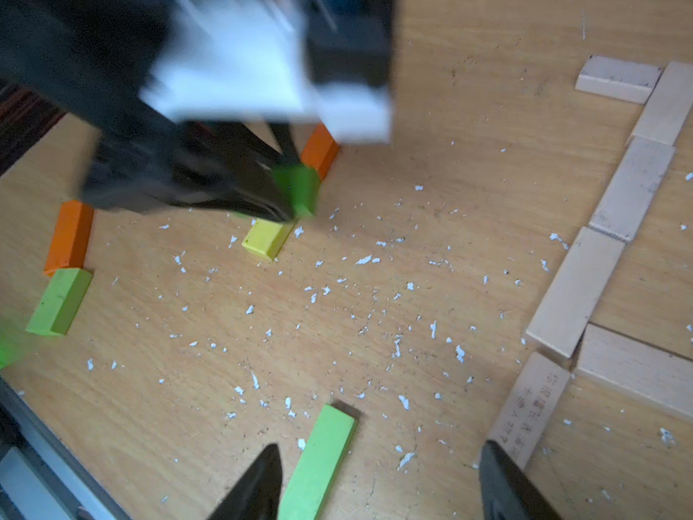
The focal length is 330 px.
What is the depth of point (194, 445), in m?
0.242
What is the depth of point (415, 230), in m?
0.282
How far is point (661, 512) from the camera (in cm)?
17.7
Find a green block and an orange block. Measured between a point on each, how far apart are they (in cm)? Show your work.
Green block: at (326, 448), depth ≈ 21.2 cm
Orange block: at (76, 216), depth ≈ 35.7 cm
Difference in the image plane ≈ 33.7 cm
Depth difference = 35.7 - 21.2 = 14.5 cm
Straight-line distance = sqrt(difference in the image plane^2 + depth difference^2) = sqrt(33.7^2 + 14.5^2) = 36.7 cm
